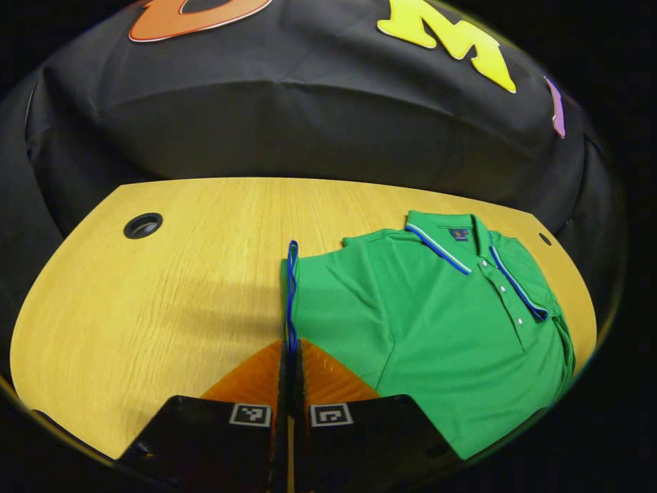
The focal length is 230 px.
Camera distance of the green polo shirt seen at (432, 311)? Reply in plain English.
In this image, the depth of the green polo shirt seen at (432, 311) is roughly 189 mm.

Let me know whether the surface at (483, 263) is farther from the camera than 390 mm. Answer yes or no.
No

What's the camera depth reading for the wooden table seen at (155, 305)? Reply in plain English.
The wooden table seen at (155, 305) sits 148 mm from the camera.

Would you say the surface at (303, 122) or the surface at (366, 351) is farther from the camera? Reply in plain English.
Between the surface at (303, 122) and the surface at (366, 351), the greater distance from the camera belongs to the surface at (303, 122).

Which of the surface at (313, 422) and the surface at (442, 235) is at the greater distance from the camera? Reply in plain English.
Comparing the surface at (442, 235) and the surface at (313, 422), the more distant object is the surface at (442, 235).

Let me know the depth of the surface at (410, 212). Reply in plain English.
From the lens, the surface at (410, 212) is about 307 mm away.

